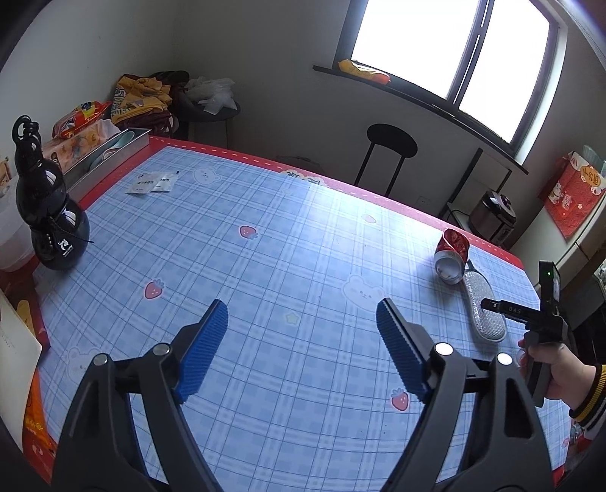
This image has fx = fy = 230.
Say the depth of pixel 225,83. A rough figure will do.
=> About 0.76m.
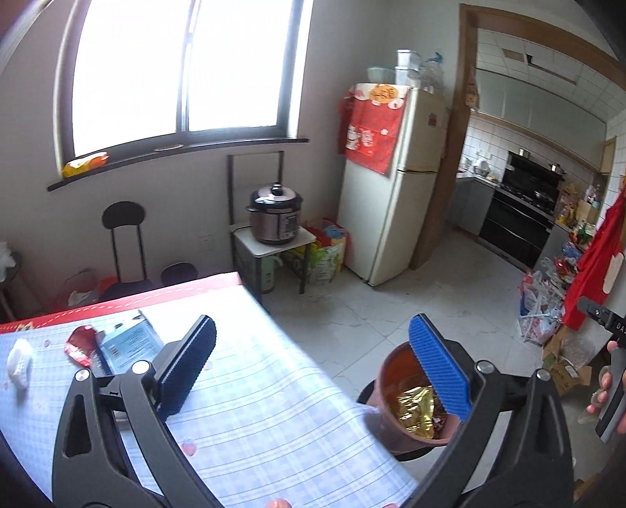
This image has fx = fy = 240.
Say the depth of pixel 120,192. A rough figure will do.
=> About 0.87m.
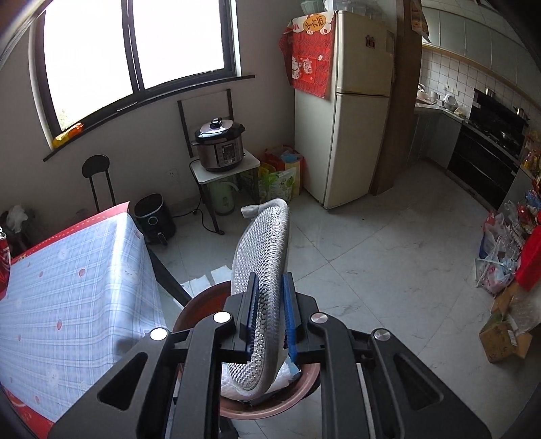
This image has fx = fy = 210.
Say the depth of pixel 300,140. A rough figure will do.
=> About 1.43m.
